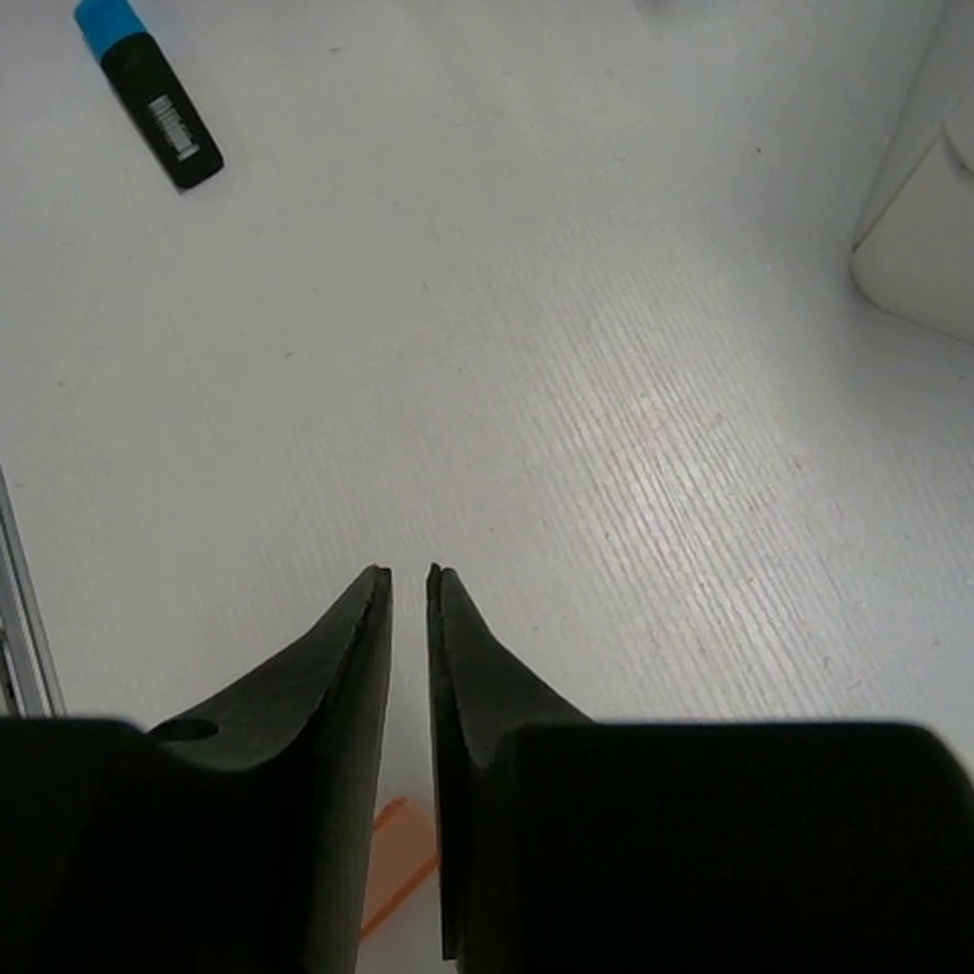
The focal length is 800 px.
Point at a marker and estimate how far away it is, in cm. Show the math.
Pixel: (147, 86)
Edges: (122, 103), (172, 72)
Apparent span = sqrt((172 - 122)^2 + (103 - 72)^2) = 59 px
Physical span: about 2.6 cm
Distance = focal length * physical span / apparent span = 800 * 2.6 / 59 = 35.3 cm
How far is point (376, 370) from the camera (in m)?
0.32
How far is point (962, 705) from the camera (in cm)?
27.0
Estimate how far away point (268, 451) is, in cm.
32.3
